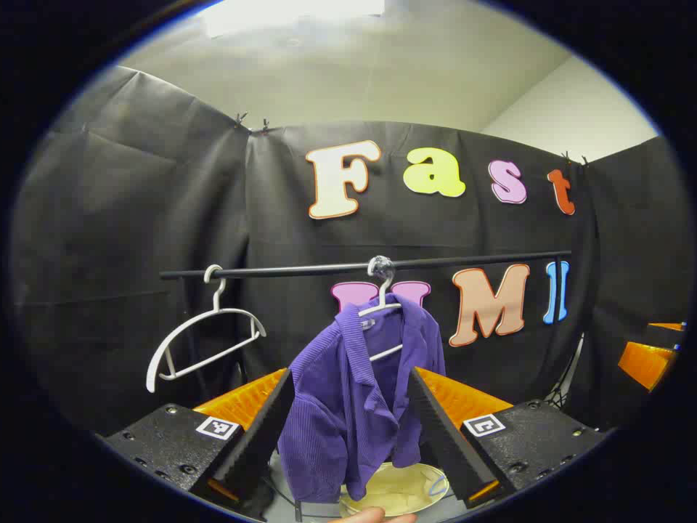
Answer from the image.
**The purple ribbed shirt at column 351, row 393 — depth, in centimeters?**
27 centimetres.

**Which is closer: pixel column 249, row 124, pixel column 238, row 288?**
Pixel column 238, row 288.

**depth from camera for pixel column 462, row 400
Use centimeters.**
9 centimetres.

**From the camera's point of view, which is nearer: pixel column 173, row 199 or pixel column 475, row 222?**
Pixel column 173, row 199.

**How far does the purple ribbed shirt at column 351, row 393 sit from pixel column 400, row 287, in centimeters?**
45 centimetres.

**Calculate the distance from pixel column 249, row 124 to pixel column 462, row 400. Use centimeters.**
121 centimetres.

